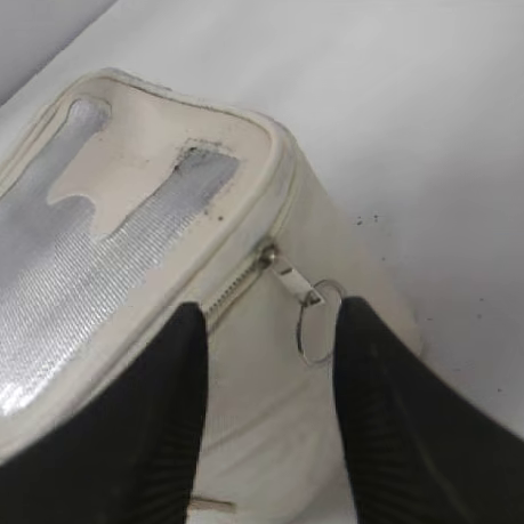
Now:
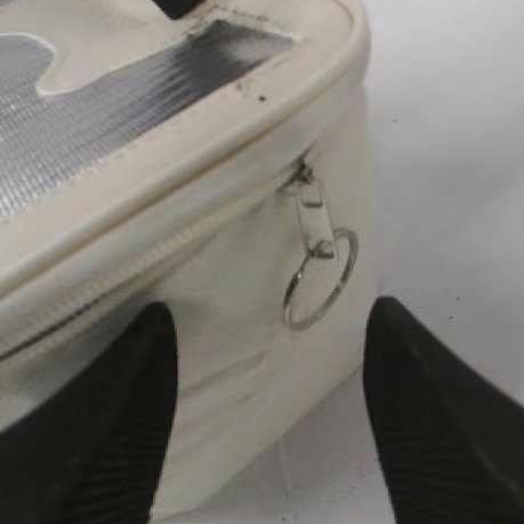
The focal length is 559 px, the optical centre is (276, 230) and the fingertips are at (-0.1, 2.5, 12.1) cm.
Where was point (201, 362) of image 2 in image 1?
[256, 399]
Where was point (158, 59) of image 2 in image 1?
[158, 194]
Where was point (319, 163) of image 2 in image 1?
[285, 239]
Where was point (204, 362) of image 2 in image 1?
[259, 398]
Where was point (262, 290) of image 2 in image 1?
[279, 344]
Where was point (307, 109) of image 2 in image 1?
[248, 216]
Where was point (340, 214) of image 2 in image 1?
[329, 269]
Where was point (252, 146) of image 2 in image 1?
[219, 252]
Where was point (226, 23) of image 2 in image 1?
[197, 150]
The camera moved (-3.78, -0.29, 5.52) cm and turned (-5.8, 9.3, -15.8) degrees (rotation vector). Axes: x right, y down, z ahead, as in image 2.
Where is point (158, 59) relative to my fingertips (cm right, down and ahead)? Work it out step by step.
Same point in image 1: (158, 194)
Lens distortion: small
Corrected for the turn = (158, 194) rotated by (5.8, -9.3, 15.8) degrees = (81, 88)
Parallax in x = 81 - 158 = -77 px
Pixels from centre = 81 - 276 = -195 px
Depth = (focal length * move right - pixels from centre * move ahead) / parallax = (559 * (-3.78) - (-195) * 5.52) / (-77) = (-2113.02 - (-1076.4)) / (-77) = -1036.62 / (-77) = 13.5 cm
Right of the camera = (x - centre x) * depth / focal length = (158 - 276) * 13.5 / 559 = -2.8 cm
Down from the camera = (y - centre y) * depth / focal length = (59 - 230) * 13.5 / 559 = -4.1 cm
From the fingertips = (right, down, depth) - fingertips = (-2.8, -4.1, 13.5) - (-0.1, 2.5, 12.1) = (-2.7, -6.6, 1.4) cm
Between the fingers? no
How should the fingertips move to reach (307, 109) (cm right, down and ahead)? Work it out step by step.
Same point in image 1: (248, 216)
Lens distortion: small
Corrected for the turn = (248, 216) rotated by (5.8, -9.3, 15.8) degrees = (169, 139)
Parallax in x = 169 - 307 = -138 px
Pixels from centre = 169 - 276 = -107 px
Depth = (focal length * move right - pixels from centre * move ahead) / parallax = (559 * (-3.78) - (-107) * 5.52) / (-138) = (-2113.02 - (-590.64)) / (-138) = -1522.38 / (-138) = 11.0 cm
Right of the camera = (x - centre x) * depth / focal length = (307 - 276) * 11.0 / 559 = 0.6 cm
Down from the camera = (y - centre y) * depth / focal length = (109 - 230) * 11.0 / 559 = -2.4 cm
From the fingertips = (right, down, depth) - fingertips = (0.6, -2.4, 11.0) - (-0.1, 2.5, 12.1) = (0.7, -4.9, -1.1) cm
Between the fingers? no
